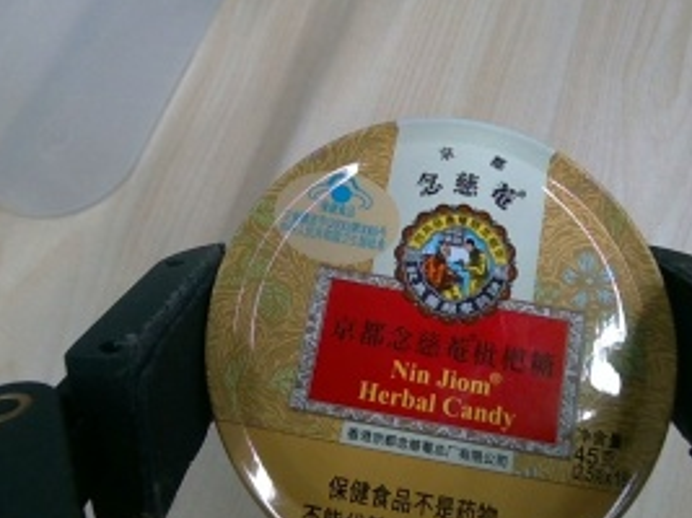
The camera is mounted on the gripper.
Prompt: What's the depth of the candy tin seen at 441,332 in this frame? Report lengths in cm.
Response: 7.9 cm

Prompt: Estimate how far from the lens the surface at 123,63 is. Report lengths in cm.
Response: 19.7 cm

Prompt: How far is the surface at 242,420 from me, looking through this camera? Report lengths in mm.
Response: 80 mm

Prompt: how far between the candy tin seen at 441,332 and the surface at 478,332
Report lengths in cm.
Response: 0.5 cm

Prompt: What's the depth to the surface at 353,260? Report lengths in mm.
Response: 81 mm

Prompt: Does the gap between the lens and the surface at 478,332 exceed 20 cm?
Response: No

